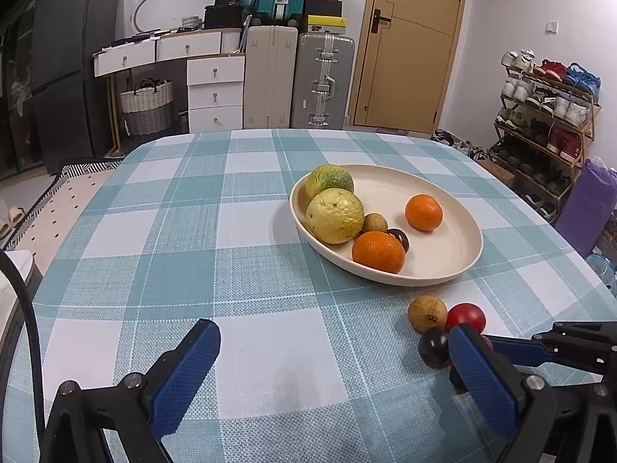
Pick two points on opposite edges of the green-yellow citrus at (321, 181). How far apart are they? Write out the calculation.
Physical span ≈ 5.3 cm
Endpoints: (304, 185), (350, 175)
Apparent span = √((350 − 304)² + (185 − 175)²) = 47 px
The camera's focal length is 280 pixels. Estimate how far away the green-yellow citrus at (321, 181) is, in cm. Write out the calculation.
Distance from the camera = focal length × physical span ÷ apparent span = 280 × 5.3 ÷ 47 = 31.6 cm
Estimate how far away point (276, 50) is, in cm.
145.3
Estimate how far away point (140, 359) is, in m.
0.15
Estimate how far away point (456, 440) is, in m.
0.14
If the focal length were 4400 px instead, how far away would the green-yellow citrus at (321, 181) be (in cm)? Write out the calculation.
Distance from the camera = focal length × physical span ÷ apparent span = 4400 × 5.3 ÷ 47 = 496.2 cm
